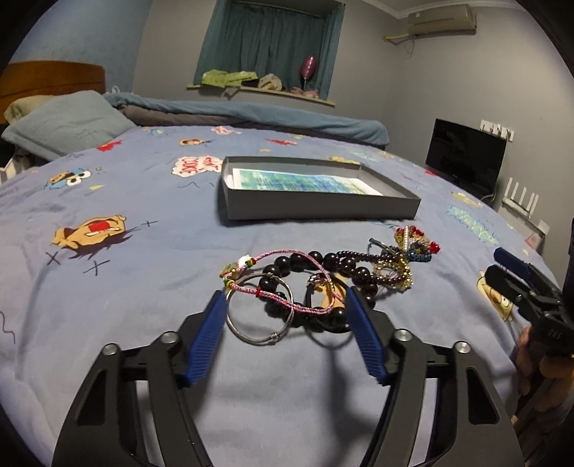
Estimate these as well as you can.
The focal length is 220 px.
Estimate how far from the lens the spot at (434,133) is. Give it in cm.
142.8 cm.

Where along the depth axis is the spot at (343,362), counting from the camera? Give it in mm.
119 mm.

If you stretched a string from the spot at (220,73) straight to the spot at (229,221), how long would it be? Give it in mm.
2471 mm.

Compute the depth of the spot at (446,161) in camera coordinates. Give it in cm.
135.7 cm.

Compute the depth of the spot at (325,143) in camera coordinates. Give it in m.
0.975 m.

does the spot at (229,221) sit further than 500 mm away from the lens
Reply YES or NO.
NO.

